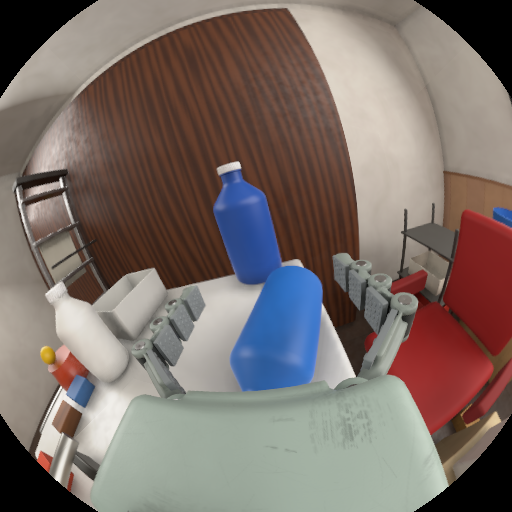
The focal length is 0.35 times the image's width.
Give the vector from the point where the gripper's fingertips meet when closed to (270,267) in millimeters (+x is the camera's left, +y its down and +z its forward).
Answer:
(-24, 3, 250)

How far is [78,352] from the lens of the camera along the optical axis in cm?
16.8

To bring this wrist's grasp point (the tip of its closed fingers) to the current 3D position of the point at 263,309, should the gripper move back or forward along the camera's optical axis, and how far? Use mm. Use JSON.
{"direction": "forward", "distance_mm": 49}

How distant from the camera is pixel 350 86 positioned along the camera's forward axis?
71.8 centimetres

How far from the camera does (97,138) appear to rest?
1.910 feet

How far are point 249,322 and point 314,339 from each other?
74 millimetres

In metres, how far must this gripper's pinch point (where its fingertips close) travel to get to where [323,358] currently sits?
0.152

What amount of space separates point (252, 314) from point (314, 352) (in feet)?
0.273

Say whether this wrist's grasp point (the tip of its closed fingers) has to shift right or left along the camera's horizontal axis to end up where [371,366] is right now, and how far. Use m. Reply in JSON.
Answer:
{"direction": "right", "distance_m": 0.035}

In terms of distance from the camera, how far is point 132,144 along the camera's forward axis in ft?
2.088

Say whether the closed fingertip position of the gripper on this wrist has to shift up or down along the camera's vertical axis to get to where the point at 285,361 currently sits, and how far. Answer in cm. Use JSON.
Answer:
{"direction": "down", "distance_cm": 6.9}

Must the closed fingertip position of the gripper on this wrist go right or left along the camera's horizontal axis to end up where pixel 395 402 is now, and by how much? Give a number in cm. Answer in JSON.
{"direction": "right", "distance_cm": 2.2}

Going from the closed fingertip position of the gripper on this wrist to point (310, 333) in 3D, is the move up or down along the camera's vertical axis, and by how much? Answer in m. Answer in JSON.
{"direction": "down", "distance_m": 0.058}

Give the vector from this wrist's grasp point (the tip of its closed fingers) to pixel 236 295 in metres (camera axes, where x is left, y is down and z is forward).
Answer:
(0.051, 0.066, 0.248)

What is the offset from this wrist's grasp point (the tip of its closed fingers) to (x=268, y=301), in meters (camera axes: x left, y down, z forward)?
(-0.007, 0.031, 0.058)

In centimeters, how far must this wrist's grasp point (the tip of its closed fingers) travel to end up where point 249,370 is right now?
8.3

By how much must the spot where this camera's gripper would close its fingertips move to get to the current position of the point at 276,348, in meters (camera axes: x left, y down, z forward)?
(-0.010, 0.059, -0.003)

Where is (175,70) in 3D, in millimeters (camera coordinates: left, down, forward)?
(394, -908, 484)

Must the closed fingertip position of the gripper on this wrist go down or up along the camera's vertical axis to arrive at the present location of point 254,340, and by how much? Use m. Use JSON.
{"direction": "down", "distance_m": 0.057}

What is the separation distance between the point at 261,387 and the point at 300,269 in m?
0.167
